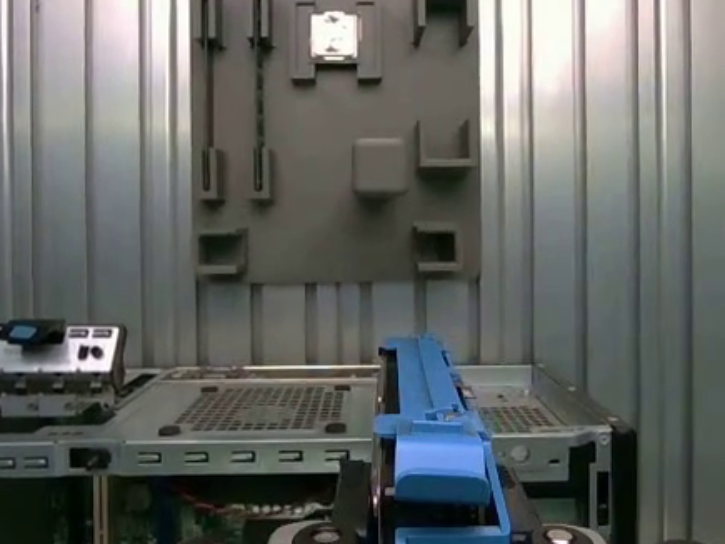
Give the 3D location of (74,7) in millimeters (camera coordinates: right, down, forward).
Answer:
(-210, -192, 473)

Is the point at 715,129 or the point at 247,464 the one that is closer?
the point at 247,464

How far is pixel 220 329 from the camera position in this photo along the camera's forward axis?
0.49 meters

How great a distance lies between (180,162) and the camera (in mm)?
480

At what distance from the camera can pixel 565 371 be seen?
0.48 m

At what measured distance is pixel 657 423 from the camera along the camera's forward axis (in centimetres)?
48.7

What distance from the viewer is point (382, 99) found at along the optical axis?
46.5 cm

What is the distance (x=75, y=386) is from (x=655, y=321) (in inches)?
15.41

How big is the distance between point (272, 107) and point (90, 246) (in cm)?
16.7

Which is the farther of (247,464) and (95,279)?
(95,279)

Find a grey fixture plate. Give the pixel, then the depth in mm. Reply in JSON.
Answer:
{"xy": [334, 125], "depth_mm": 467}

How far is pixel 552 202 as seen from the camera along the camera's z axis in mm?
479

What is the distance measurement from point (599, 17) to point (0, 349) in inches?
17.61

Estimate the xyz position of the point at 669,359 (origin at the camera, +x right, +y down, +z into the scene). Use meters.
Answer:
(0.228, 0.065, 0.484)

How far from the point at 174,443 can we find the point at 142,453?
0.02 m

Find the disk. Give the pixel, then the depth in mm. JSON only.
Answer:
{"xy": [429, 444], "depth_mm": 135}

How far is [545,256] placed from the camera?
18.94 inches

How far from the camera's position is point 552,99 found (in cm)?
47.5
